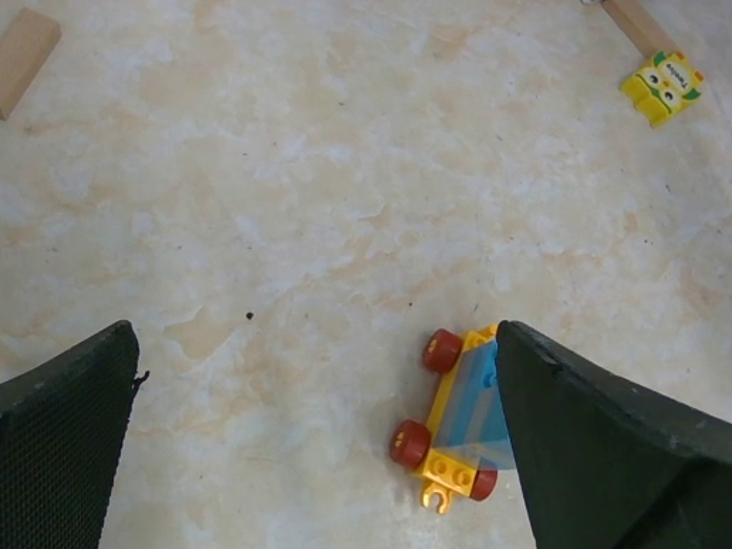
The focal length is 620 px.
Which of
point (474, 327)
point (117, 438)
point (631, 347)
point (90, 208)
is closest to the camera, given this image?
point (117, 438)

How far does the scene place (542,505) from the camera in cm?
12.3

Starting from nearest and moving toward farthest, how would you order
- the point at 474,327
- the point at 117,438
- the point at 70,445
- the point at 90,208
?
1. the point at 70,445
2. the point at 117,438
3. the point at 90,208
4. the point at 474,327

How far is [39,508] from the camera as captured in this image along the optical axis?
0.09 metres

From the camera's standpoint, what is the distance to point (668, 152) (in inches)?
21.44

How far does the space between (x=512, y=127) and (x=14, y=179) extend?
365mm

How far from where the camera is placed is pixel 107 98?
394 millimetres

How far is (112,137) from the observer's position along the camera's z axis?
0.39 meters

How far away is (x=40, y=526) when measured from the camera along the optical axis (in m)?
0.09

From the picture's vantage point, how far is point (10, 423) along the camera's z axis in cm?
8.4

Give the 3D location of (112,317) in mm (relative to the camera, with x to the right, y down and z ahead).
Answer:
(-151, 26, 355)

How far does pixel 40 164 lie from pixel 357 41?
251mm

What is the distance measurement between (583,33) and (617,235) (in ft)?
0.64

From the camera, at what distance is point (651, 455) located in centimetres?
8.3

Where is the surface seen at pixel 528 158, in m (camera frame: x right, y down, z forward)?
(0.127, -0.092, 0.493)

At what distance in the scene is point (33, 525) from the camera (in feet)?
0.30

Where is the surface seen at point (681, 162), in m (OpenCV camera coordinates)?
(0.271, -0.097, 0.546)

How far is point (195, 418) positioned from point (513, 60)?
1.260 feet

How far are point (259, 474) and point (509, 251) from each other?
238 mm

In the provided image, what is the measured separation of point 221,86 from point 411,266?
0.607 feet

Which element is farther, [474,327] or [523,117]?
[523,117]

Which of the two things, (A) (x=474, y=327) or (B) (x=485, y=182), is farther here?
(B) (x=485, y=182)

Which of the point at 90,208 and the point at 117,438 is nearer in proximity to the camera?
the point at 117,438
